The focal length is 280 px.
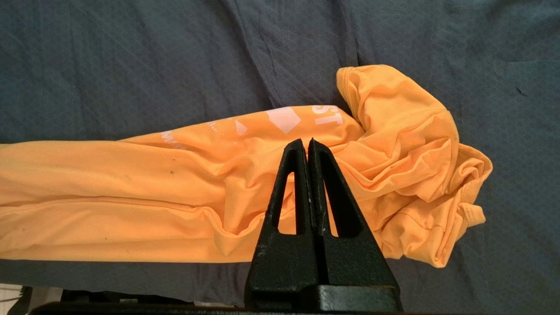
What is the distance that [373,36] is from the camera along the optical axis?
0.30 metres

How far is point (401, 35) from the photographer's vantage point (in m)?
0.30

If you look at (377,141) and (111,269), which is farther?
(111,269)

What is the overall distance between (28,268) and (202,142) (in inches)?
9.79

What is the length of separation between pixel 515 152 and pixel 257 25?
308 mm

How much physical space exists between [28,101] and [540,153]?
1.821ft

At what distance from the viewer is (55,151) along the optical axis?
0.944ft

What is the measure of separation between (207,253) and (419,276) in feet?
0.77

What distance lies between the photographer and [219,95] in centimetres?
30.2

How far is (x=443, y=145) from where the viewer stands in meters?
0.26

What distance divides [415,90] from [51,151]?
0.37 m

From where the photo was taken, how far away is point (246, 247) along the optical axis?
0.959 ft

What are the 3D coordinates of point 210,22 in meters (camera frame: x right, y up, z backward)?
(-0.076, 0.147, -0.303)

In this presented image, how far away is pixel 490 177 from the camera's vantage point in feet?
0.98

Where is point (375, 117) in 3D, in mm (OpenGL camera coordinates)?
(86, 37, -258)

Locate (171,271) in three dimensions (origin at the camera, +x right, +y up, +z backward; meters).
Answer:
(-0.122, -0.125, -0.313)

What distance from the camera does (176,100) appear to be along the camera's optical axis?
0.997 ft

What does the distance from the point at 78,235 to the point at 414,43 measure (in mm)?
407

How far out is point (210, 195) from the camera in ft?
0.95
